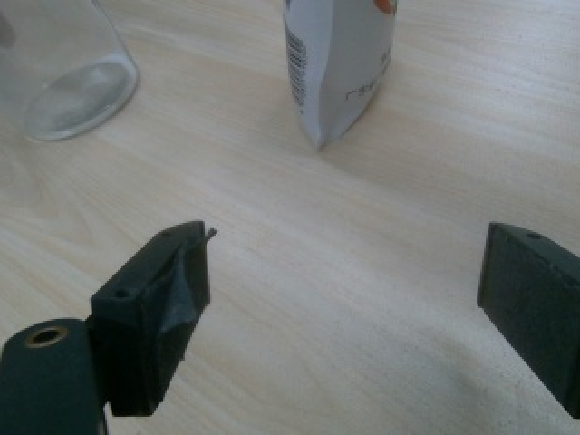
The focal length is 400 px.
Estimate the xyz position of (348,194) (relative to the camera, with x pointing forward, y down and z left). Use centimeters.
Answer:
(17.0, -1.0, -2.6)

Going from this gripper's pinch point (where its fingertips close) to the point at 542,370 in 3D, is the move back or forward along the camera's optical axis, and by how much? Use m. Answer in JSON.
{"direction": "back", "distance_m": 0.036}

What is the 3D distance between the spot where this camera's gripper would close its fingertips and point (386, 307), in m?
0.04

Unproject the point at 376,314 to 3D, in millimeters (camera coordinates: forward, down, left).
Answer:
(139, 34, -31)

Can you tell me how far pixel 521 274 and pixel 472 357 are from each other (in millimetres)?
55

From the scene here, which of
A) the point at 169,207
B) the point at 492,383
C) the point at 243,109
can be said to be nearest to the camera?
the point at 492,383

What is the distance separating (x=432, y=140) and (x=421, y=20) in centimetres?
9.5

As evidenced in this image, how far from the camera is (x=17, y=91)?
0.20 meters

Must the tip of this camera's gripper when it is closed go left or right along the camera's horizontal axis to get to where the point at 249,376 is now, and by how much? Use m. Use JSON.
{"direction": "left", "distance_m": 0.028}

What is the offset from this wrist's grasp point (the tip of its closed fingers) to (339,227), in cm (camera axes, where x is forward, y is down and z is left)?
(5.0, -0.2, -0.7)

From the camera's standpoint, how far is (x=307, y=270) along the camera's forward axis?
15.4 centimetres

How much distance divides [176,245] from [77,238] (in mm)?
128

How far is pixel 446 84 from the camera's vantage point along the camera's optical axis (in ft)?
0.64

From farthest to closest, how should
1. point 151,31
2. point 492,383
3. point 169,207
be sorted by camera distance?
point 151,31, point 169,207, point 492,383

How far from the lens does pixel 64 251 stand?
185mm

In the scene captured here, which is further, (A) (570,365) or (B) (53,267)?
(B) (53,267)

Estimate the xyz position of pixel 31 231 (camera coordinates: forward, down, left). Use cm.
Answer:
(19.6, 0.7, 12.6)

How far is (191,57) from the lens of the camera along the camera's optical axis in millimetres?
253

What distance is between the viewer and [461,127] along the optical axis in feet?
0.58

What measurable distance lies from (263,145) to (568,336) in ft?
0.50

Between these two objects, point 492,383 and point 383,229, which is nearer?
point 492,383

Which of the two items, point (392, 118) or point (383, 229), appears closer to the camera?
point (383, 229)

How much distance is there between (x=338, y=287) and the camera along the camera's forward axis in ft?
0.48

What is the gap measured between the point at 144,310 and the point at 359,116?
155 mm

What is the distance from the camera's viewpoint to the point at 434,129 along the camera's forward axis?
18.0 centimetres

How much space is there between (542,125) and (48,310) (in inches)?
8.97

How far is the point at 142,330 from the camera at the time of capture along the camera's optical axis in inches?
2.59
